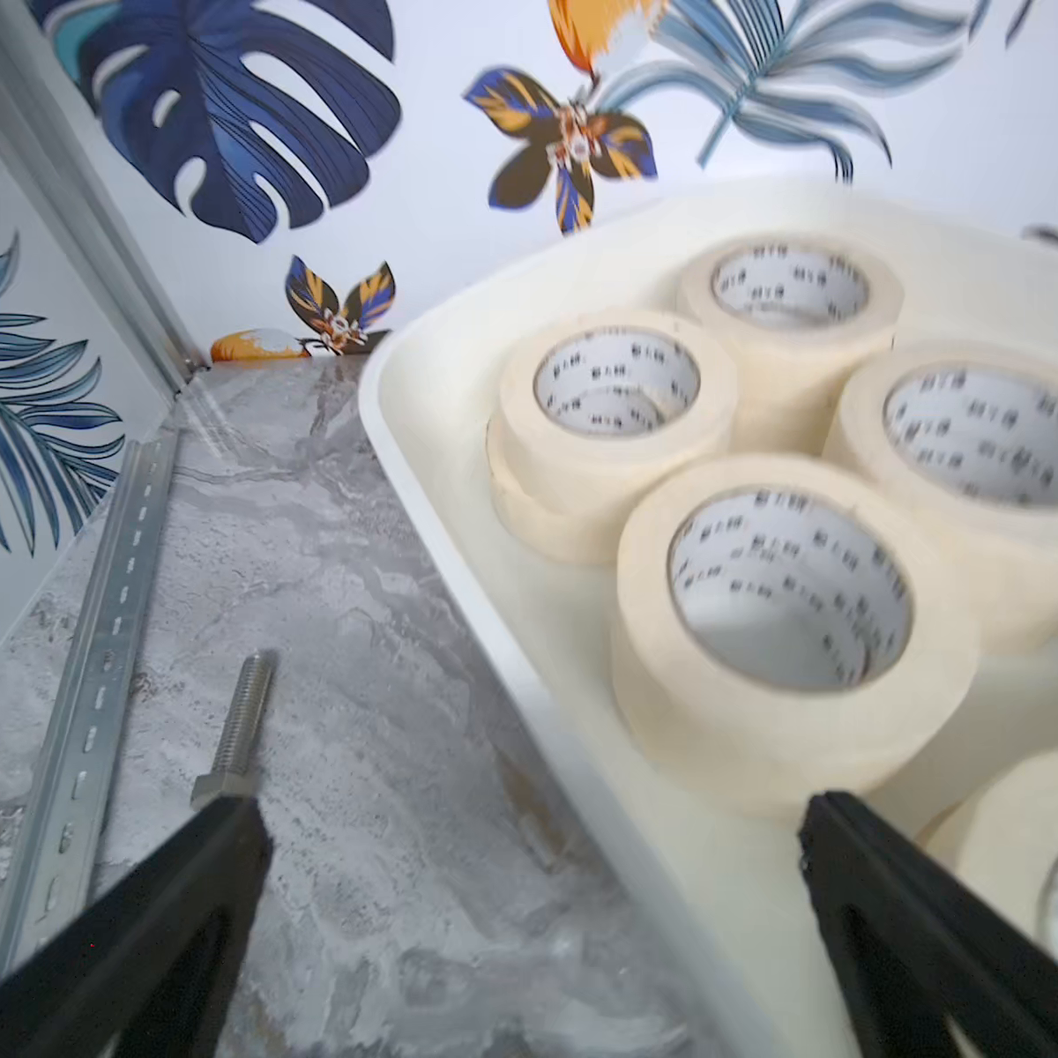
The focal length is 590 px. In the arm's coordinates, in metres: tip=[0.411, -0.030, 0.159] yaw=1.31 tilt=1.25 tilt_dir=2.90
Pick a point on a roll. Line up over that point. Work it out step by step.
Roll: at (1013, 457)
Going straight down, the gripper lands at: (569, 979)
Offset right in the image ≈ 0.187 m
Offset up in the image ≈ 0.144 m
Image right, in the arm's axes = (cos(yaw), sin(yaw)) = (cos(1.31), sin(1.31)) = (0.258, 0.966)
Image up, in the arm's axes = (-sin(yaw), cos(yaw)) = (-0.966, 0.258)
Move = offset right × image right + offset up × image up = 0.187 × (0.258, 0.966) + 0.144 × (-0.966, 0.258) = (-0.091, 0.218) m
New position = tip + move = (0.411, -0.030) + (-0.091, 0.218) = (0.320, 0.188) m
Distance to move = √((-0.091)² + 0.218²) = 0.236 m
Lined up before the move (within 0.02 m)? 0.236 ≥ 0.02, so no
